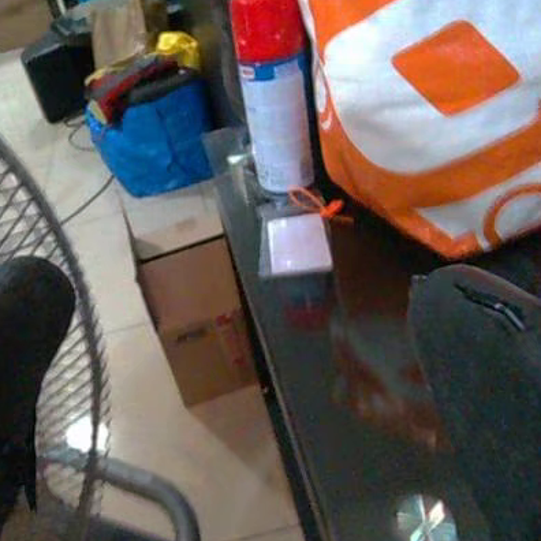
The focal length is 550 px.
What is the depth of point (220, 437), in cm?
94.7
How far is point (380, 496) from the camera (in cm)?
32.0
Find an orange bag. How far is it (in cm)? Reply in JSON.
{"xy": [469, 38], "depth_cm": 31.7}
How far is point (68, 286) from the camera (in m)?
0.10
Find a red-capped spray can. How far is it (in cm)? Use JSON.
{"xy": [265, 14], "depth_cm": 41.2}
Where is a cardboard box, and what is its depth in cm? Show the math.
Position in the image: (190, 284)
Edge pixels: (178, 250), (226, 393)
Size in pixels = sqrt((226 - 178)**2 + (393 - 250)**2) = 151 px
Physical size ~ 26.2 cm
Distance = focal length * physical size / size in pixels = 550 * 26.2 / 151 = 95.4 cm
